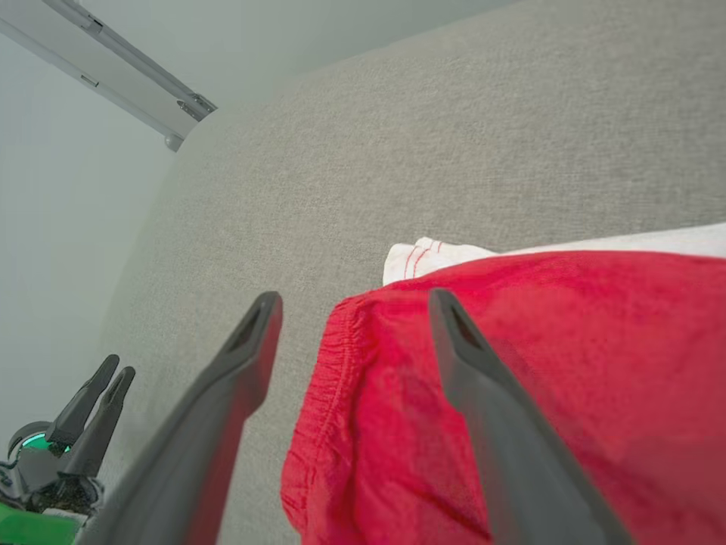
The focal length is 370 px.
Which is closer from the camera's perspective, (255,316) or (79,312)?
(255,316)

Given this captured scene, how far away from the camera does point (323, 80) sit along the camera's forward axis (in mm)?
374

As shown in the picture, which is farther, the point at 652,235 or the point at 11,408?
the point at 11,408

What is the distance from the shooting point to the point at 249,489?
0.816 feet

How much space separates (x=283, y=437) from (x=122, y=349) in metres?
0.28

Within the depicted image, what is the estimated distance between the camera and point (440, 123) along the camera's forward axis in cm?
26.0

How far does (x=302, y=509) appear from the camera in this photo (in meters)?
0.18

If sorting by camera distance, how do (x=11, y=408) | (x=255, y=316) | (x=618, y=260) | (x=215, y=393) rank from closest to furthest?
(x=215, y=393), (x=255, y=316), (x=618, y=260), (x=11, y=408)

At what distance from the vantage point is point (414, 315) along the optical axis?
7.69 inches

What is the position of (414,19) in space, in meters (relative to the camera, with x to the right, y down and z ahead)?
(0.080, -0.401, 0.583)

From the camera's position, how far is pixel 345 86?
13.65 inches

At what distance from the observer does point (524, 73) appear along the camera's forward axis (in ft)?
0.78

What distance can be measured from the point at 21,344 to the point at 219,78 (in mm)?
703

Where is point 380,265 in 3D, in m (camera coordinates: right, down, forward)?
(0.010, -0.004, 0.243)

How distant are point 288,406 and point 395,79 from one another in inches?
10.63

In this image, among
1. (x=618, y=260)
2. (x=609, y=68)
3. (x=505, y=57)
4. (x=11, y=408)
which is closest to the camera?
(x=618, y=260)

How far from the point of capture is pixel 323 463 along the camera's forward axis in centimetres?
18.7

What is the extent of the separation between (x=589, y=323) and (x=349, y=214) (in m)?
0.17

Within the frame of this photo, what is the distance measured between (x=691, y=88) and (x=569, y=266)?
0.11m

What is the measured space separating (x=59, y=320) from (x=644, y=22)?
1.00m

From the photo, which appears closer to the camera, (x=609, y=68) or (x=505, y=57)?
(x=609, y=68)

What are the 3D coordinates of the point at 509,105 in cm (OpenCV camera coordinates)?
(9.0, -10.3, 23.3)

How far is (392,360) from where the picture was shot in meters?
0.20
